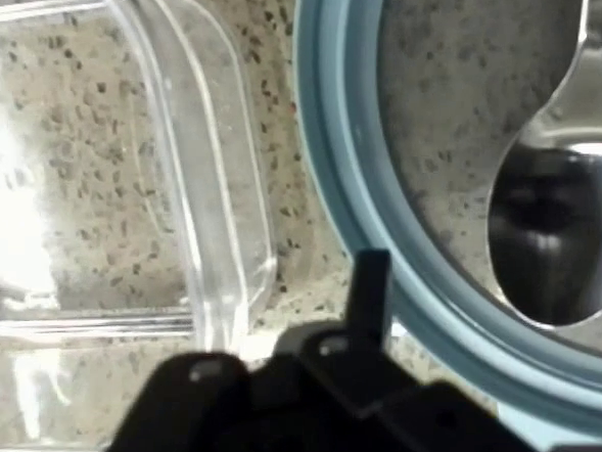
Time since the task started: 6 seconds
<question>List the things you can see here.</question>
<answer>A clear plastic container, a round blue-rimmed item, a metal spoon, a speckled surface and a black gripper.</answer>
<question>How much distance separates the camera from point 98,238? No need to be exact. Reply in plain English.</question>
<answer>Looking through the camera, point 98,238 is about 253mm away.</answer>
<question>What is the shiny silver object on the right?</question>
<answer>It is a metal spoon.</answer>
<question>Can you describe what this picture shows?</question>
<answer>A black gripper is over a speckled surface with a clear plastic container on the left and a round blue-rimmed item on the right with a metal spoon on it.</answer>
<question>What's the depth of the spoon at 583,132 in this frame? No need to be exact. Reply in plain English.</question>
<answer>The camera depth at the spoon at 583,132 is 176mm.</answer>
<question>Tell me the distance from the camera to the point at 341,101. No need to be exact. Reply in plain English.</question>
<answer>From where the picture was taken, the point at 341,101 is about 194mm away.</answer>
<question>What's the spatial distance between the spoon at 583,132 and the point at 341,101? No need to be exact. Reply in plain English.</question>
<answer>A straight line from the spoon at 583,132 to the point at 341,101 would be 62mm long.</answer>
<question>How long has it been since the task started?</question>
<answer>6 seconds</answer>
